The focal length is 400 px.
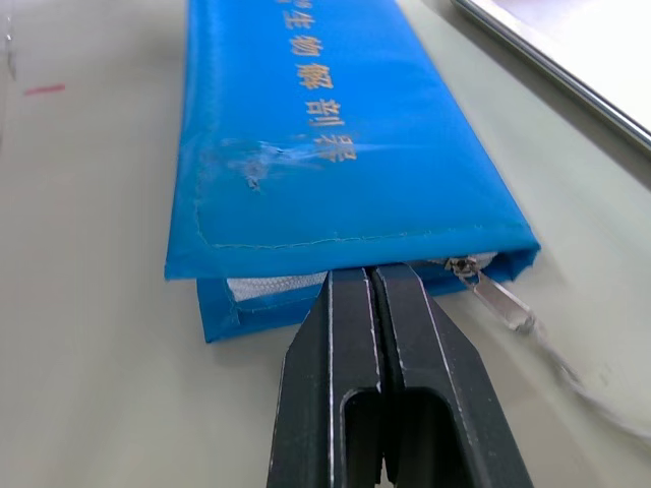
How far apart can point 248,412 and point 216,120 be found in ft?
0.29

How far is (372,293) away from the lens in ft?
0.23

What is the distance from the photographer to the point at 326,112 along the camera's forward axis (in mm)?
131

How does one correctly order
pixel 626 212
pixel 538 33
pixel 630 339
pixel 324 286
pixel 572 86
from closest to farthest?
pixel 324 286
pixel 630 339
pixel 626 212
pixel 572 86
pixel 538 33

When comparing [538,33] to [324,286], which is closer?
[324,286]

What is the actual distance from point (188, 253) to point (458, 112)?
11.1 centimetres

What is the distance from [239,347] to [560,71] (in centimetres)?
15.8

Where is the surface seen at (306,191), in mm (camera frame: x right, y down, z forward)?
(-5, -13, 109)

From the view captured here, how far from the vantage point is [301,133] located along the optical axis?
124 mm

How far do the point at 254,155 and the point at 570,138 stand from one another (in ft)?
0.36

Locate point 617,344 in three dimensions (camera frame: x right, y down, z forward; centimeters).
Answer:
(7.1, 2.5, 9.6)

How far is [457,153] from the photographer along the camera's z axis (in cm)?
13.0

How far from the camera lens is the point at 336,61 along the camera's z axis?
0.501 ft

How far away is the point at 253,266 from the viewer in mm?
99

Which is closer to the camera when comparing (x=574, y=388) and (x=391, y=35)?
(x=574, y=388)

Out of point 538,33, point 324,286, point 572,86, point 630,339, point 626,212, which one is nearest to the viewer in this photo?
point 324,286

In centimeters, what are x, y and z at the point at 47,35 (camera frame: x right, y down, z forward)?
(-13.8, -10.2, 19.5)

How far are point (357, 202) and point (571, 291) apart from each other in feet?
0.20

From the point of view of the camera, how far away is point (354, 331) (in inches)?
2.43

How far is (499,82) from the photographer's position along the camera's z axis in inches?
6.22

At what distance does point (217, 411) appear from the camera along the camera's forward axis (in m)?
0.09

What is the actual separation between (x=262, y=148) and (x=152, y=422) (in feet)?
0.25
